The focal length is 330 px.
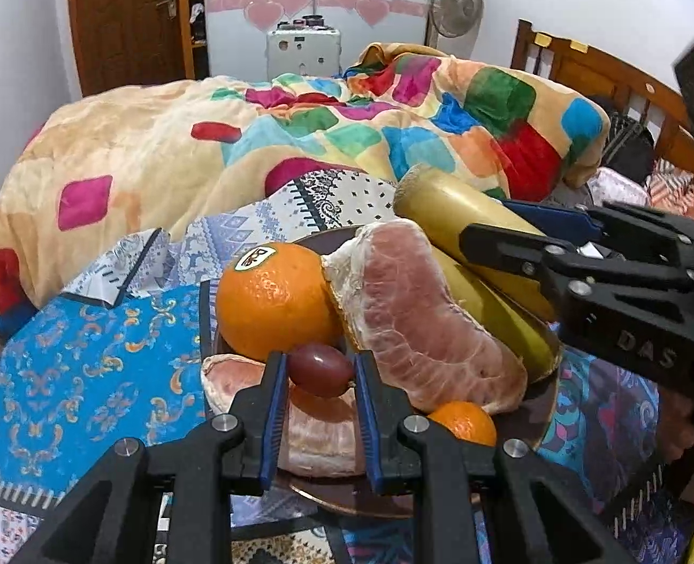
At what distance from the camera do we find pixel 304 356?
11.2 centimetres

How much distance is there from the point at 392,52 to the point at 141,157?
80.7 centimetres

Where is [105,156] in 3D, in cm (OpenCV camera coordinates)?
(-37.0, -19.5, 37.9)

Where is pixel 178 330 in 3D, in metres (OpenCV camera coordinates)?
(-0.104, 0.031, 0.184)

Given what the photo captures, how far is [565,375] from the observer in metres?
0.177

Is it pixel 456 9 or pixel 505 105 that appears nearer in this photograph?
pixel 505 105

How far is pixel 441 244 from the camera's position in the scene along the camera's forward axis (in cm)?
15.5

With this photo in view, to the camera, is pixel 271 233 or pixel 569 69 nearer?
pixel 271 233

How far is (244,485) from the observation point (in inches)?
2.40

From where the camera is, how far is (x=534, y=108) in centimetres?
47.8

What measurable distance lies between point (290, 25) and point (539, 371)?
1.707 meters

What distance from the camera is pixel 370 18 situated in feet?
4.869

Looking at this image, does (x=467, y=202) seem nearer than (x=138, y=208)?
Yes

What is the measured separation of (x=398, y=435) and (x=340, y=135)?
48.9 cm

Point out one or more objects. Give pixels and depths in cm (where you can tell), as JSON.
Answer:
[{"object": "bulky colourful quilt", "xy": [269, 147], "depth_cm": 36.6}, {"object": "dark red grape", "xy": [320, 375], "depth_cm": 10.8}, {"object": "stalk", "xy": [451, 211], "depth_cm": 15.0}, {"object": "fan", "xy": [457, 2]}, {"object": "wooden headboard", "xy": [607, 72]}, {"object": "dark brown plate", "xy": [534, 417], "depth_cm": 13.7}]

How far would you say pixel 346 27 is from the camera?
4.900 ft

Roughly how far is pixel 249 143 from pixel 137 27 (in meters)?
2.252

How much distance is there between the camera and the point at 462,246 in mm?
143
